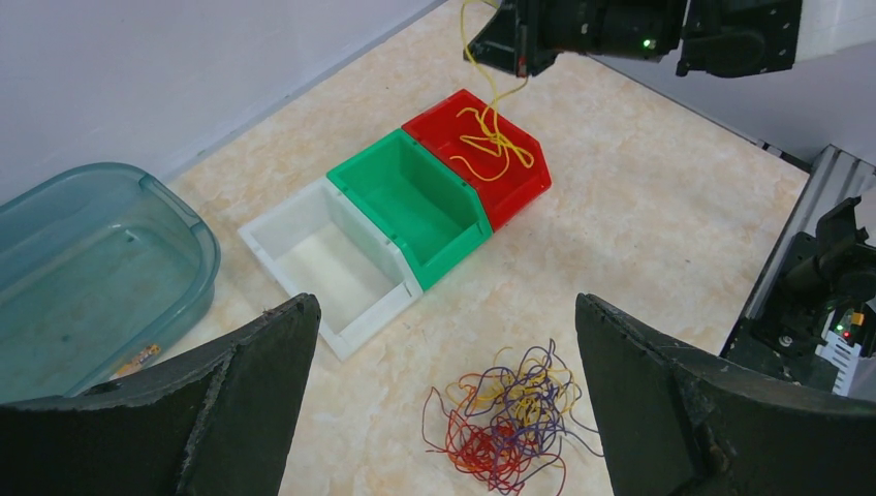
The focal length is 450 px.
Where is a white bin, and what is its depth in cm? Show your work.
Pixel: (326, 253)
Endpoints: (285, 200), (384, 323)
Apparent size = √((384 − 285)² + (323 − 200)²) = 158 px
Real size ≈ 18.3 cm
Depth = focal length × real size / apparent size = 450 × 18.3 / 158 = 52.1 cm
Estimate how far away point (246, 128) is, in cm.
67.7
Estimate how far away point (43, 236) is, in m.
0.534
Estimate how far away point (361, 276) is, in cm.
55.9
